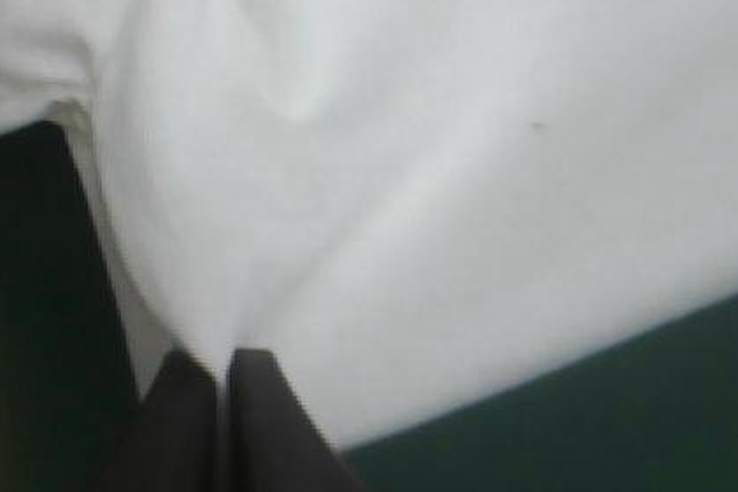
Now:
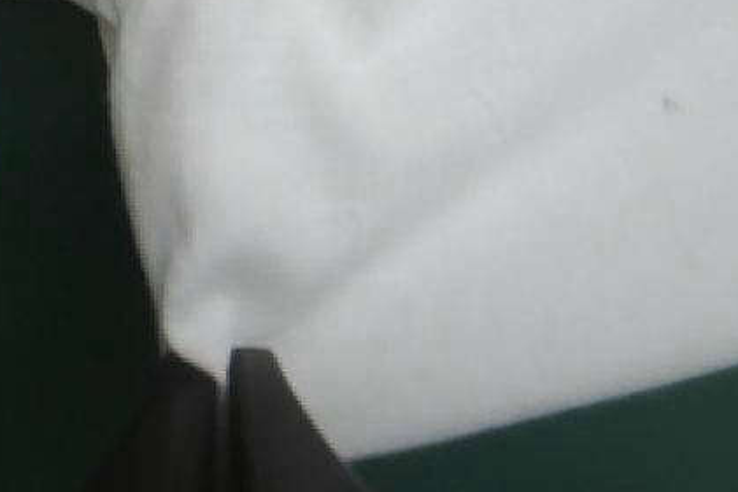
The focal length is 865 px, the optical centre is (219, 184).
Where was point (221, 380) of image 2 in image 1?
on the gripper
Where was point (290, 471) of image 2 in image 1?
on the gripper
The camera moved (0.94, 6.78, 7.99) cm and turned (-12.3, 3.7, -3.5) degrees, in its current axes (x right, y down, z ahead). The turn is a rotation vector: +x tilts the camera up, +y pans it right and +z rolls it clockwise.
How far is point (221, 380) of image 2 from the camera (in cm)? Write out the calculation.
Same point in image 1: it moves with the camera, so can't triangulate
Estimated depth ≈ 10.5 cm
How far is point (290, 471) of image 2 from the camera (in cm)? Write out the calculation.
Same point in image 1: it moves with the camera, so can't triangulate
Estimated depth ≈ 8.5 cm
